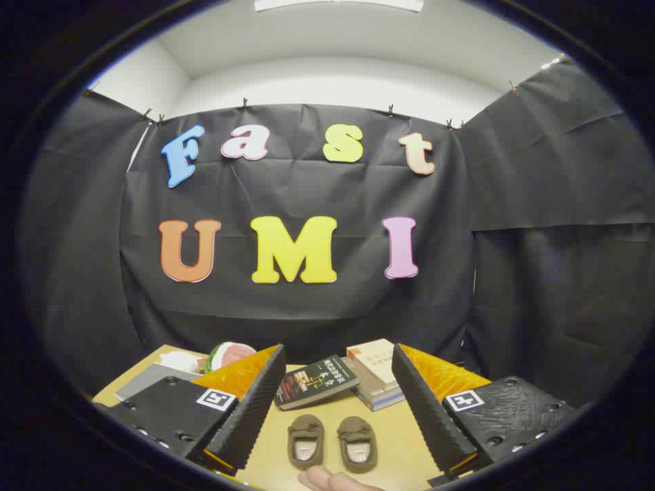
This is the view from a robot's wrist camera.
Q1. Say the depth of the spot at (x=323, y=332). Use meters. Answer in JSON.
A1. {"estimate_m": 0.851}

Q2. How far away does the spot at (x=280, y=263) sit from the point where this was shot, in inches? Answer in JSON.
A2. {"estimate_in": 34.7}

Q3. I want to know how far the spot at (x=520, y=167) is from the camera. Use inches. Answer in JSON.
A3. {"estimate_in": 22.8}

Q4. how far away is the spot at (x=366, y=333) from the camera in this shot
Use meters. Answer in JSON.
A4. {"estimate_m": 0.878}

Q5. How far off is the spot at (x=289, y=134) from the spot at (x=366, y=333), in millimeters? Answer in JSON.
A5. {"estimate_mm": 1113}

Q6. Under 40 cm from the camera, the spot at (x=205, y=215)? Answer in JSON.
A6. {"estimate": false}

